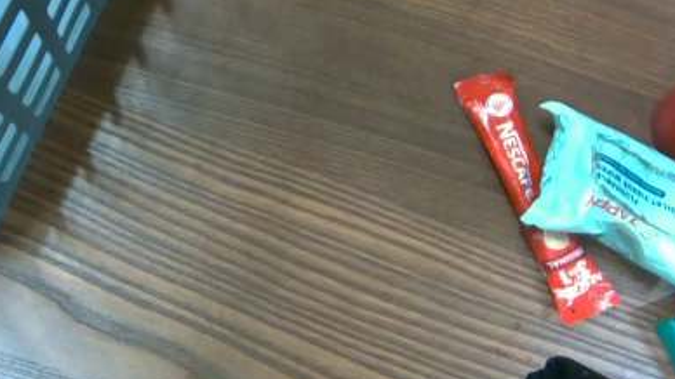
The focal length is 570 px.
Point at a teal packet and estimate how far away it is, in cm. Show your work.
Pixel: (625, 195)
Edges: (612, 248), (655, 151)
Apparent size = √((655 - 612)² + (248 - 151)²) = 106 px
Physical size ≈ 6.1 cm
Distance from the camera = focal length · physical size / apparent size = 570 · 6.1 / 106 = 32.8 cm
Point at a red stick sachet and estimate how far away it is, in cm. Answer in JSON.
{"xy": [583, 291], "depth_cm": 31.7}
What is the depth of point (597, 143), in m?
0.310
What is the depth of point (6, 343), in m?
0.307
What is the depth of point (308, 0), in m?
0.346
